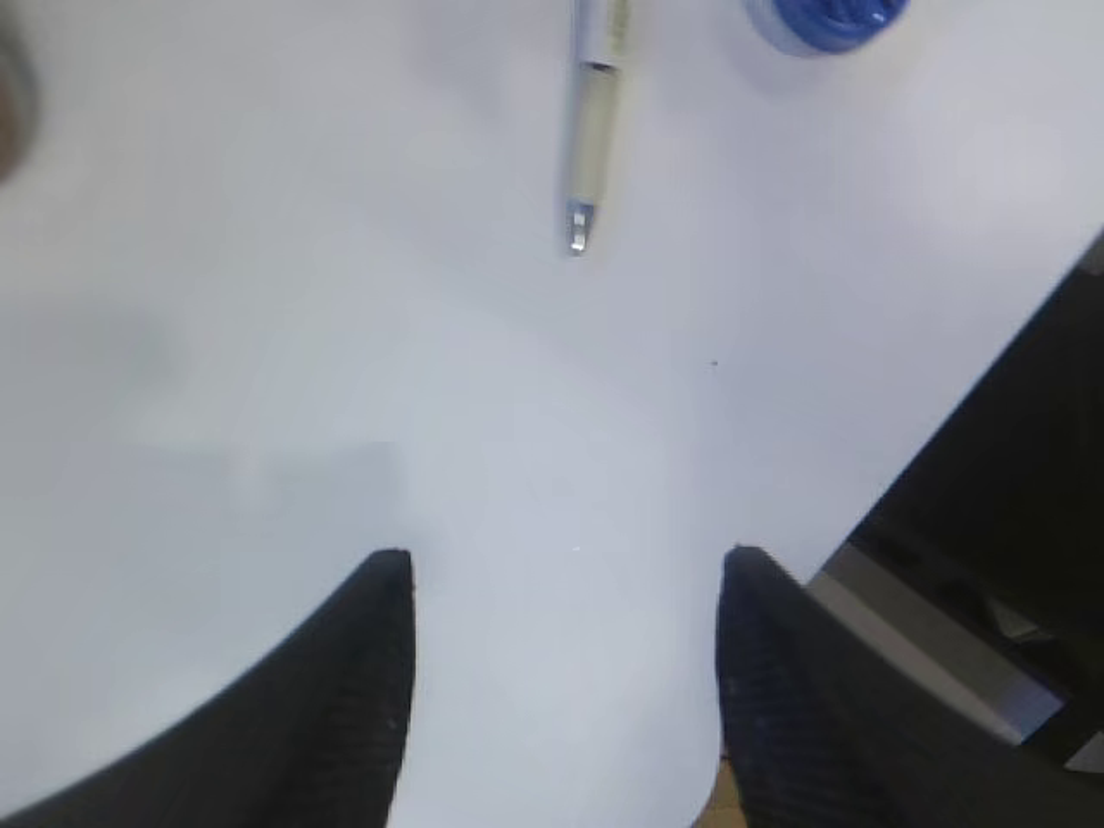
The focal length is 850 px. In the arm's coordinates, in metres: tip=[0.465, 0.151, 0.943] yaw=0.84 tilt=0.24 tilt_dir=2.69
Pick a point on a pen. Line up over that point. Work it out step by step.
Pen: pixel (589, 181)
Where the gripper would land: (595, 415)
Error right in the image ≈ -0.004 m
Error up in the image ≈ 0.075 m
Image right, in the arm's axes = (cos(yaw), sin(yaw)) = (cos(0.84), sin(0.84)) = (0.667, 0.745)
Image up, in the arm's axes = (-sin(yaw), cos(yaw)) = (-0.745, 0.667)
Move = error right · image right + error up · image up = -0.004 · (0.667, 0.745) + 0.075 · (-0.745, 0.667) = (-0.059, 0.047) m
Goal = tip + move = (0.465, 0.151) + (-0.059, 0.047) = (0.406, 0.198) m
Length of the move = √((-0.059)² + 0.047²) = 0.075 m
Lined up to begin with (within 0.02 m)? 0.075 ≥ 0.02, so no
